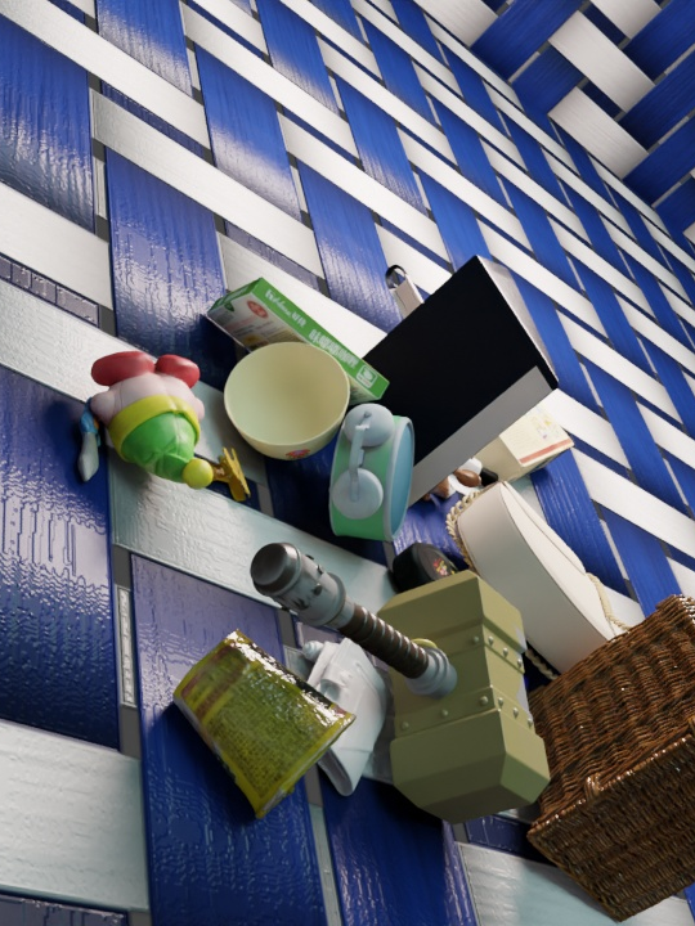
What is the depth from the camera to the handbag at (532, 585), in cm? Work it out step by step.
Edge pixels: (475, 492), (595, 649)
Real size across the view ≈ 21.1 cm
Size in the image = √((595 − 475)² + (649 − 492)²) = 198 px
Focal length ≈ 1180 px
Distance from the camera = focal length × real size ÷ size in the image = 1180 × 21.1 ÷ 198 = 125.7 cm
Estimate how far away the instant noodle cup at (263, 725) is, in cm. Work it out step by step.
Edge pixels: (191, 666), (307, 769)
Real size across the view ≈ 11.1 cm
Size in the image = √((307 − 191)² + (769 − 666)²) = 155 px
Distance from the camera = focal length × real size ÷ size in the image = 1180 × 11.1 ÷ 155 = 84.5 cm
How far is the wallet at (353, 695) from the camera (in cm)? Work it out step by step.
Edge pixels: (329, 641), (348, 796)
Real size across the view ≈ 12.6 cm
Size in the image = √((348 − 329)² + (796 − 641)²) = 156 px
Distance from the camera = focal length × real size ÷ size in the image = 1180 × 12.6 ÷ 156 = 95.3 cm
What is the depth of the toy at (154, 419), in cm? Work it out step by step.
Edge pixels: (77, 472), (215, 472)
Real size across the view ≈ 11.3 cm
Size in the image = 215 − 77 = 138 px
Distance from the camera = focal length × real size ÷ size in the image = 1180 × 11.3 ÷ 138 = 96.6 cm
